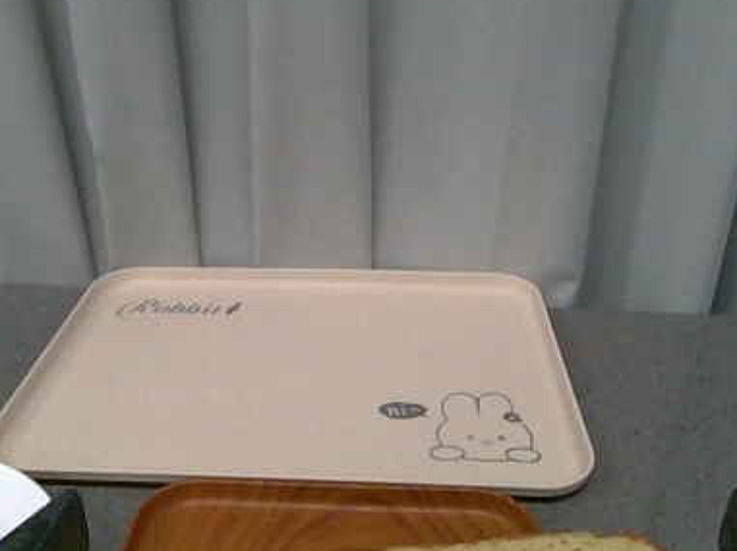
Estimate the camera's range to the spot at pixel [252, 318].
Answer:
Looks like 621 mm.
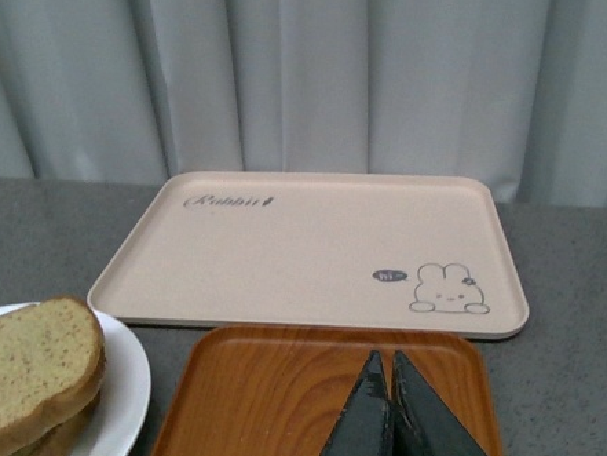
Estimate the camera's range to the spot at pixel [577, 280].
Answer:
Looks like 493 mm.
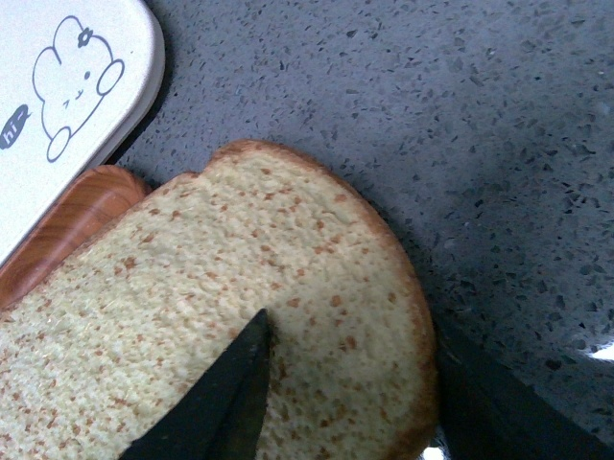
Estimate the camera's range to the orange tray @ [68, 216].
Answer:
Looks like 176 mm.
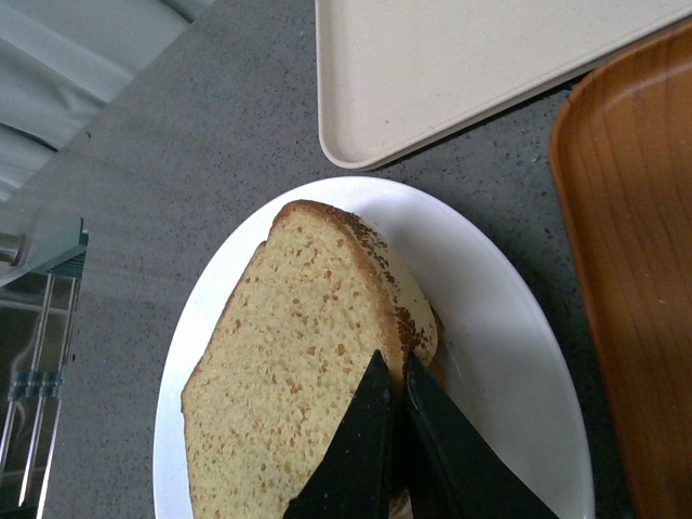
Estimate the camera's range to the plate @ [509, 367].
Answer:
Looks like 130 mm.
